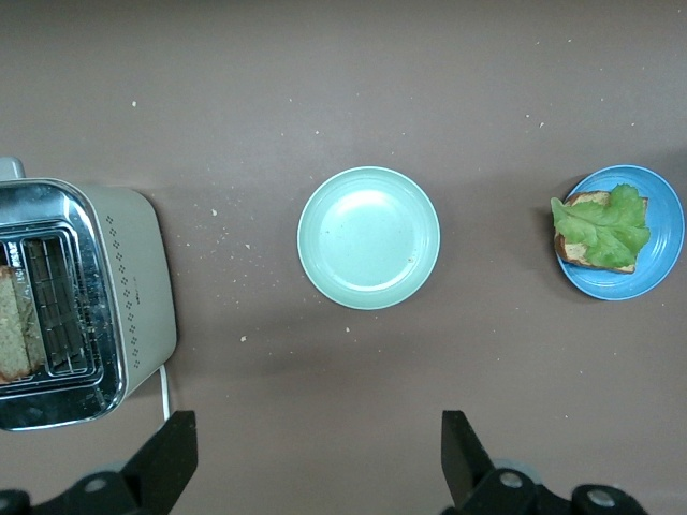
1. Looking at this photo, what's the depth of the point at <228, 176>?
22.6 inches
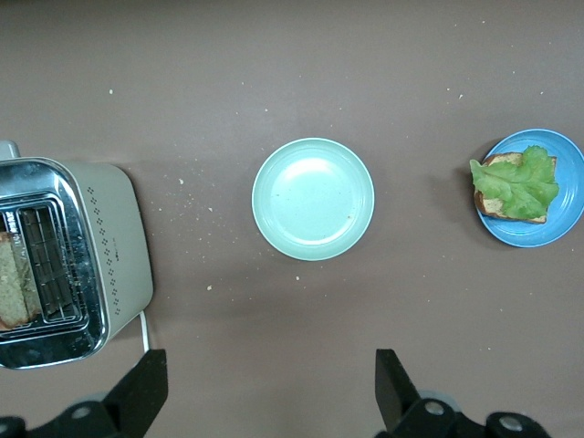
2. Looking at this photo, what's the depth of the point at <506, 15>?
22.5 inches
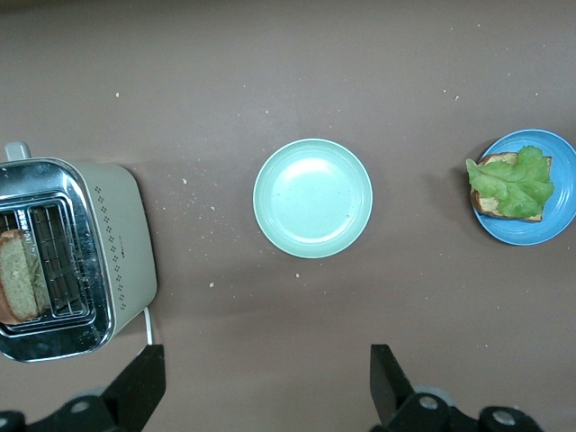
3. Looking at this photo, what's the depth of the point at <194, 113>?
22.8 inches
